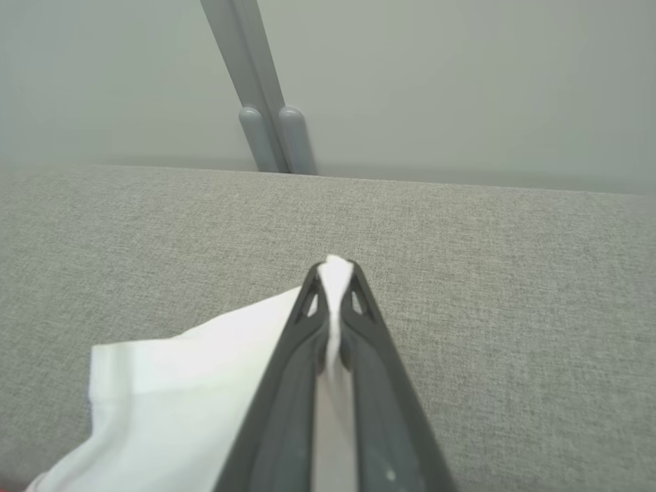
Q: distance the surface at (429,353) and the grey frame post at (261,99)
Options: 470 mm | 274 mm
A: 470 mm
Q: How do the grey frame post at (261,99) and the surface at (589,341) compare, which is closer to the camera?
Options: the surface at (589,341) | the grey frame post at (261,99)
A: the surface at (589,341)
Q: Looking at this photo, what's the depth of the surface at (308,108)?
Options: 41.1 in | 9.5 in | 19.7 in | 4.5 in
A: 19.7 in
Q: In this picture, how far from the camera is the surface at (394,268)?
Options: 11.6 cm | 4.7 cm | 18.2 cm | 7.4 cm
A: 18.2 cm
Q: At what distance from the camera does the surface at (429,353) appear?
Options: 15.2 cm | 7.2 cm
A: 15.2 cm
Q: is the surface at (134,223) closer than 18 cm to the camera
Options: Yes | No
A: No
